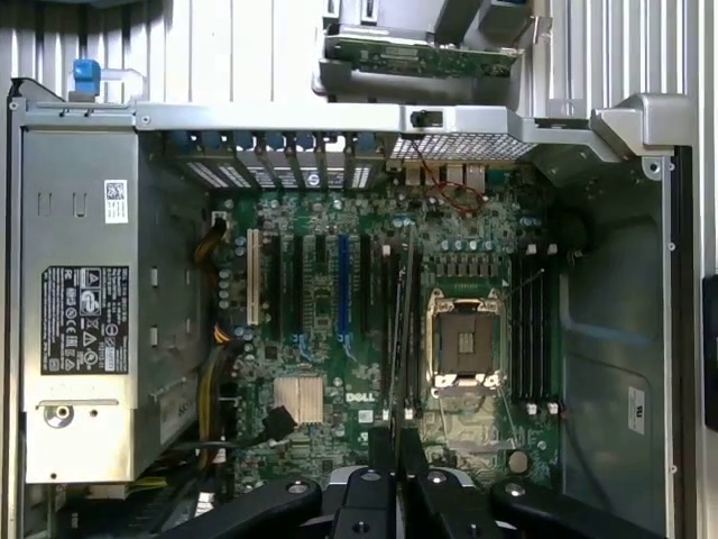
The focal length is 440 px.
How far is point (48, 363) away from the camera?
256 millimetres

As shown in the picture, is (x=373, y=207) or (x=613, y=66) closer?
(x=373, y=207)

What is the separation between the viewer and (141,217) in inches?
10.50

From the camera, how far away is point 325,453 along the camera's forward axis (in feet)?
1.35

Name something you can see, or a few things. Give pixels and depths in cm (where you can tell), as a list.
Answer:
- CPU socket (462, 338): 41.8 cm
- ram (402, 327)
- motherboard (324, 370): 41.3 cm

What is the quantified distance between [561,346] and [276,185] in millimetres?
307

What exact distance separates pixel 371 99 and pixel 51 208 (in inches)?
11.74

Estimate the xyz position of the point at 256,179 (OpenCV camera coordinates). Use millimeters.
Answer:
(-86, -81, 373)

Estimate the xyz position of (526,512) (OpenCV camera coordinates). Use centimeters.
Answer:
(3.3, 4.7, 8.6)

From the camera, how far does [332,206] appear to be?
41.6 cm

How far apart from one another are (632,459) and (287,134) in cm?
33.9

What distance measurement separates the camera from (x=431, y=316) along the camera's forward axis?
0.42 meters

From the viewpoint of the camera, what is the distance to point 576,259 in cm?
40.1

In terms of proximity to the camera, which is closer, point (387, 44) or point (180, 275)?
point (180, 275)

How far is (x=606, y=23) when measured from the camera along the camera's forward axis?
1.486ft

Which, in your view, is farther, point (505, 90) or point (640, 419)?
point (505, 90)

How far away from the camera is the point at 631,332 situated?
32.0 centimetres

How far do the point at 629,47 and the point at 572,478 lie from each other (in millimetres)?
436
